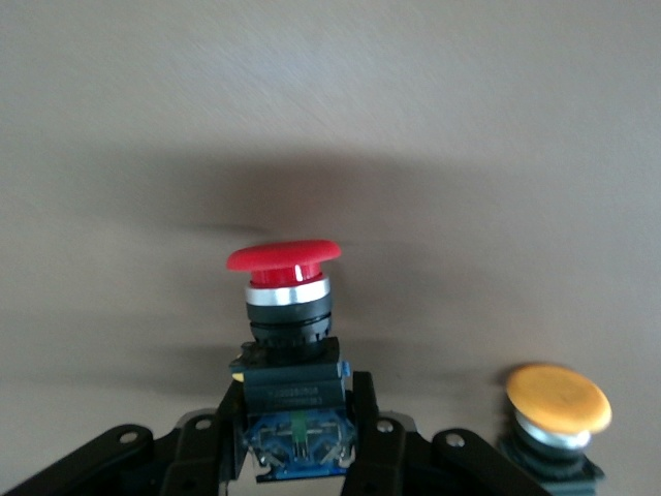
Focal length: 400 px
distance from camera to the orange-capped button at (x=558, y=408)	16.0 centimetres
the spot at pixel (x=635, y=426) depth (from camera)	19.9 centimetres
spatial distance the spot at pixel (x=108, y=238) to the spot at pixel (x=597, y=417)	20.9 centimetres
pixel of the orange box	Can't see any orange box
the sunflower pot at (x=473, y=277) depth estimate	Not in frame
